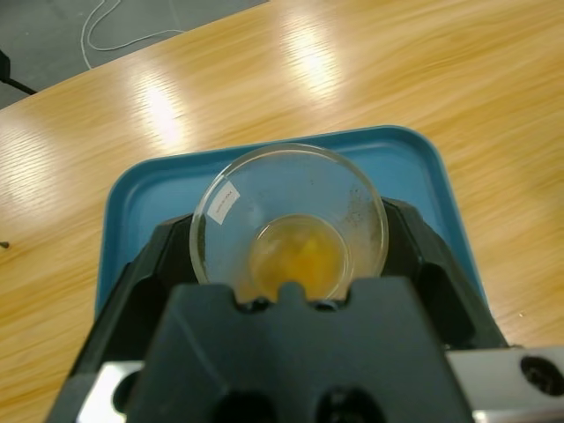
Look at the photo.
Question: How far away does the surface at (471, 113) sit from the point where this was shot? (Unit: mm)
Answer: about 199 millimetres

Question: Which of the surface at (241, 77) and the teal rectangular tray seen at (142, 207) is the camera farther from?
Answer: the surface at (241, 77)

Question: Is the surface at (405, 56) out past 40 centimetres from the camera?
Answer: no

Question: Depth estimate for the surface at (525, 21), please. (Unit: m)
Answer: about 0.223 metres

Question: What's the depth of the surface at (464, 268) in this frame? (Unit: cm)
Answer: about 16.0 centimetres

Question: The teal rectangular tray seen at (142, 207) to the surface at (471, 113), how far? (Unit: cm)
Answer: about 26.2 centimetres

